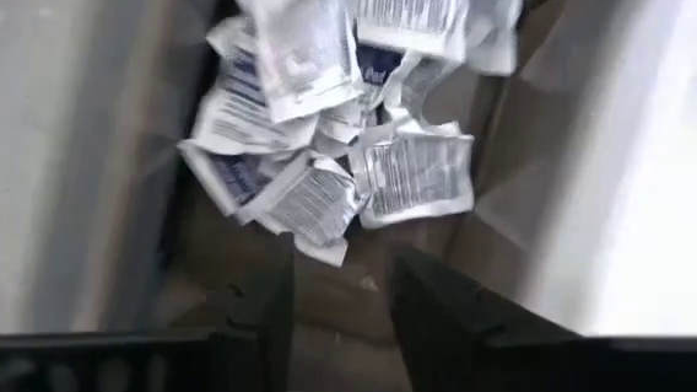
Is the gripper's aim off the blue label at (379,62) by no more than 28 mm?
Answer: no
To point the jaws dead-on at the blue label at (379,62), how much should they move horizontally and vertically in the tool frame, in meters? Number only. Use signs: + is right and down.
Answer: [0.02, -0.05]
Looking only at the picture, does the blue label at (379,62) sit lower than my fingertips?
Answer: no
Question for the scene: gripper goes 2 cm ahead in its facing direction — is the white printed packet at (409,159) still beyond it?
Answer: yes
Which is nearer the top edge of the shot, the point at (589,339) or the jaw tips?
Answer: the jaw tips
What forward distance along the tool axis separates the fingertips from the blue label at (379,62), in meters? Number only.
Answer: 0.06
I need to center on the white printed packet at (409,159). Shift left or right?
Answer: right
